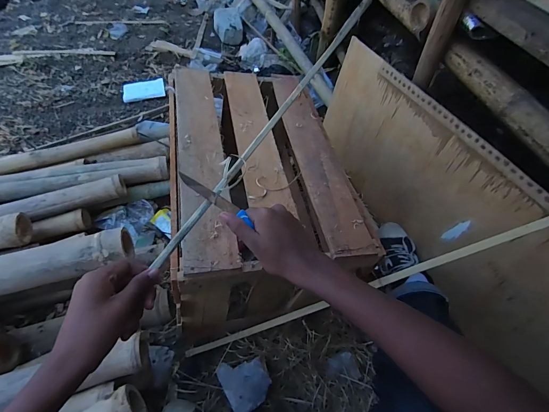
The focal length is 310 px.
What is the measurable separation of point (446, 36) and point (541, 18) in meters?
0.17

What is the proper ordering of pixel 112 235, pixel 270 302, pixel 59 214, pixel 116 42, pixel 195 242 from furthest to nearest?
pixel 116 42 → pixel 59 214 → pixel 270 302 → pixel 112 235 → pixel 195 242

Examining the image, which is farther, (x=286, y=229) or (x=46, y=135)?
(x=46, y=135)

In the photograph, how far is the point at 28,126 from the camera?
48.18 inches

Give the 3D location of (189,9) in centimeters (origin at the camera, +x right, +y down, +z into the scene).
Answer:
(-50.6, -116.1, 182.9)

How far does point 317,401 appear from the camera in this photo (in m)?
0.69

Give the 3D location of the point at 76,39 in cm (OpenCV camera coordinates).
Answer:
(-103.4, -86.9, 161.5)

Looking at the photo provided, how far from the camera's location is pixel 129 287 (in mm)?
337

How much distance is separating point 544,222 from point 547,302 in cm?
19.1

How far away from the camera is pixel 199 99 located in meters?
0.72

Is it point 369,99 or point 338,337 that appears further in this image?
point 369,99

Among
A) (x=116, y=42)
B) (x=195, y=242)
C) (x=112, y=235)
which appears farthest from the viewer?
(x=116, y=42)

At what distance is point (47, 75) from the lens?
1.44m

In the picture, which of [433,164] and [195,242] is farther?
[433,164]

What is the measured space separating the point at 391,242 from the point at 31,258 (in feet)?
2.58

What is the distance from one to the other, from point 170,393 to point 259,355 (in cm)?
21.5

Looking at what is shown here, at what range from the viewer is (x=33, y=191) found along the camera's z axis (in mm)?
898

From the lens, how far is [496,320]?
64.0 centimetres

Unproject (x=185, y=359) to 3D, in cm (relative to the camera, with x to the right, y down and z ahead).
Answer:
(-21.5, 37.3, 75.1)

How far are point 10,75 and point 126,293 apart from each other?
168.2cm

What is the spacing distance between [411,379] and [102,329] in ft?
1.05

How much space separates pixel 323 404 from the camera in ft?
2.25

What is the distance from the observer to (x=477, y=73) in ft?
2.25
